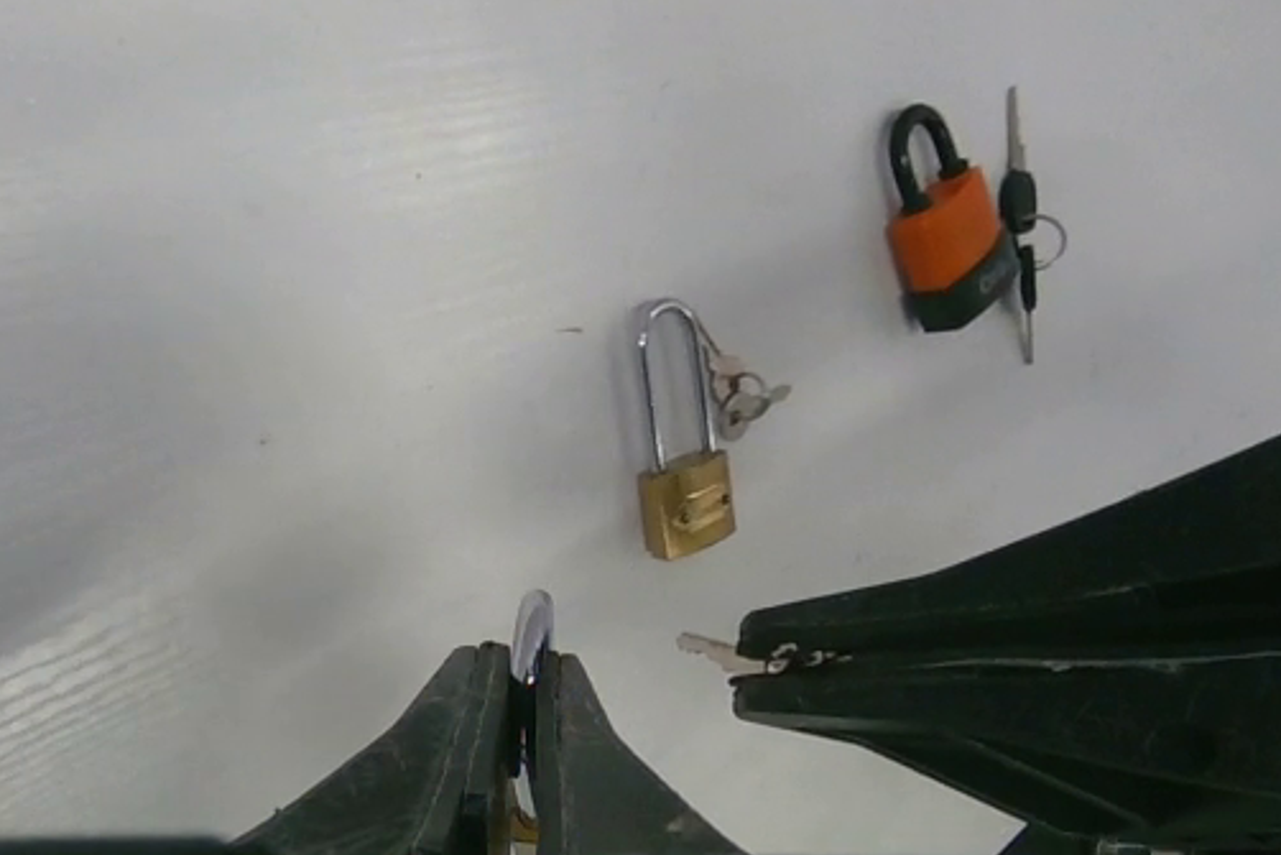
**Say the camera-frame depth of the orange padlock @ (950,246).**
0.339 m.

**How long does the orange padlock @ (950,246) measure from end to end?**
0.074 m.

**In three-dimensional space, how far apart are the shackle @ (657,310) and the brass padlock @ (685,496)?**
0.054 m.

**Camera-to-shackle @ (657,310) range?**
0.283 m.

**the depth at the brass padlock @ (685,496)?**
0.291 m.

